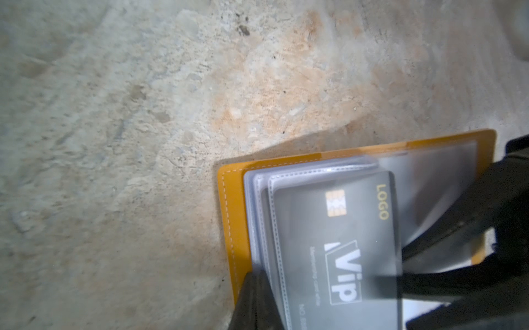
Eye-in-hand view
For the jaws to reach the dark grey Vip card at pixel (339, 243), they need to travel 4cm to the right, 2cm up and 0cm forward.
